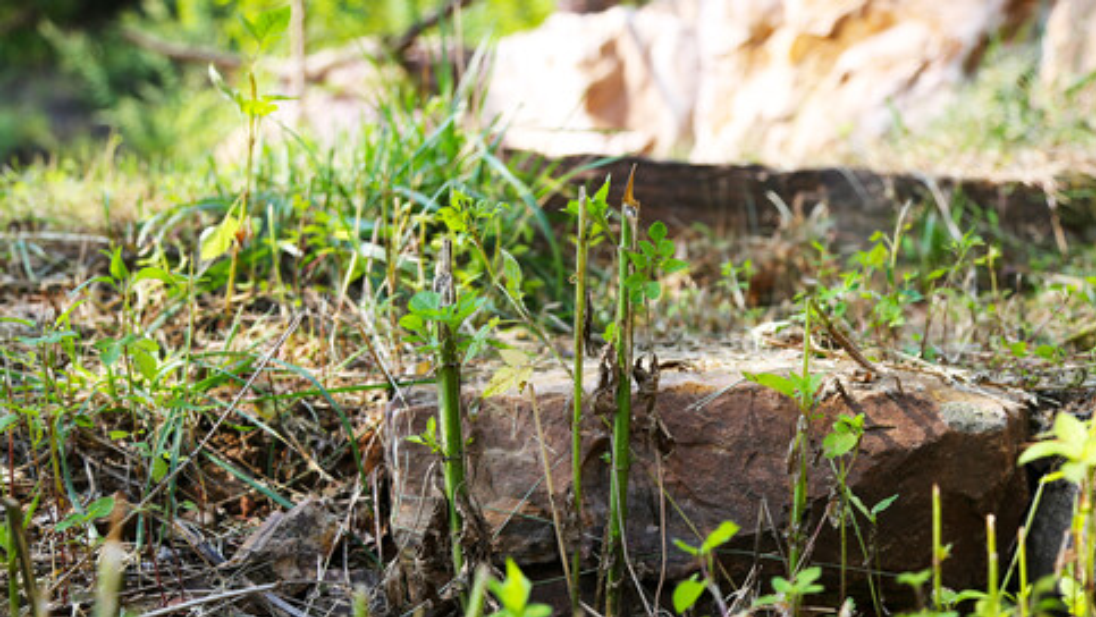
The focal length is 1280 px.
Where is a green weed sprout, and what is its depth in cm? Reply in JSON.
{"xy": [1083, 522], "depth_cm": 67.8}
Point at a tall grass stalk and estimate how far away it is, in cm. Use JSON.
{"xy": [620, 429], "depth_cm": 76.2}
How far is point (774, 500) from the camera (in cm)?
87.0
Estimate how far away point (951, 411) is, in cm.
89.2
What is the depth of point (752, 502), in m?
0.87
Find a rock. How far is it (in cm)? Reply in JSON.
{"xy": [734, 472], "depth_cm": 87.9}
